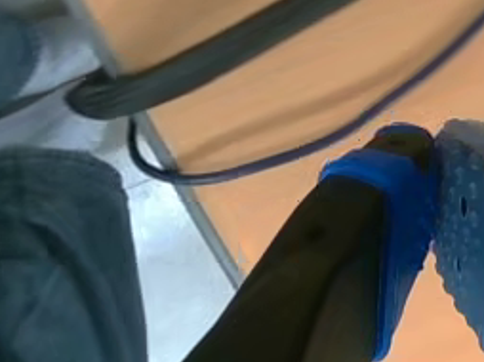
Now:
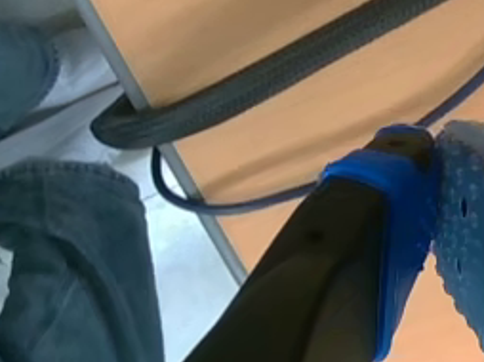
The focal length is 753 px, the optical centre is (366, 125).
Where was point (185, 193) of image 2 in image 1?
[161, 163]
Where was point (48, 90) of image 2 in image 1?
[29, 77]
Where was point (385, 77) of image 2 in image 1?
[361, 44]
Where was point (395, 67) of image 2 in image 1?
[370, 35]
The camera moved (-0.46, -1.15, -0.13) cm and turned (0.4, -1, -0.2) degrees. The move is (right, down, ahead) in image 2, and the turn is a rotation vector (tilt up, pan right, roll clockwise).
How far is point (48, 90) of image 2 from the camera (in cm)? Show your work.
Same point in image 1: (29, 77)
Lens distortion: small
With the camera's turn undone = (29, 77) rotated by (-0.4, 1, 0.2) degrees = (45, 81)
Disparity in y = 81 − 90 = -9 px, too small to triangulate
Depth ≈ 96.3 cm
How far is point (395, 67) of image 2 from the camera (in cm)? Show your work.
Same point in image 1: (370, 35)
Lens distortion: small
With the camera's turn undone = (370, 35) rotated by (-0.4, 1, 0.2) degrees = (383, 40)
Disparity in y = 40 − 67 = -27 px
Pixels from centre = 40 − 125 = -85 px
Depth = (focal length × move down − pixels from centre × move ahead) ÷ disparity = (753 × (-1.15) − (-85) × (-0.13)) ÷ (-27) = (-865.95 − 11.05) ÷ (-27) = -877 ÷ (-27) = 32.5 cm
